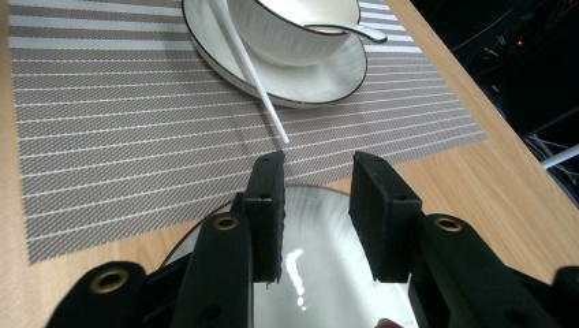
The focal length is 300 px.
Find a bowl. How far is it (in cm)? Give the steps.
Pixel: (288, 44)
Edge pixels: (239, 32), (346, 32)
Span in the image = 346 - 239 = 107 px
True span ≈ 8.5 cm
Distance from the camera = focal length · true span / span in the image = 300 · 8.5 / 107 = 23.8 cm
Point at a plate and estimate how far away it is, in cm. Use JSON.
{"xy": [306, 86], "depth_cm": 28.1}
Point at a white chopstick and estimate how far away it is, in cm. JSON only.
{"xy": [232, 32], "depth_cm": 24.2}
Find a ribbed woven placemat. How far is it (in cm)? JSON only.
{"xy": [145, 137], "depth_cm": 20.5}
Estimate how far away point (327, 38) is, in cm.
22.4
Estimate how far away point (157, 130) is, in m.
0.211
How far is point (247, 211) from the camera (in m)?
0.074
